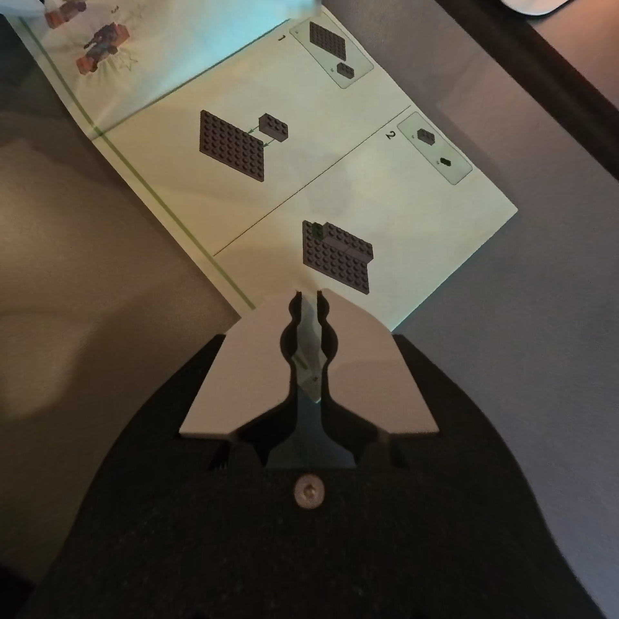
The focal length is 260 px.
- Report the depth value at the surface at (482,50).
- About 19.1 centimetres.
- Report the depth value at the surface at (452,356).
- About 15.2 centimetres.
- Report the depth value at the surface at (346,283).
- About 15.2 centimetres.
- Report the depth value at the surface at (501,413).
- About 14.8 centimetres.
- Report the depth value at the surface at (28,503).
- About 12.4 centimetres.
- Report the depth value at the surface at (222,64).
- About 16.7 centimetres.
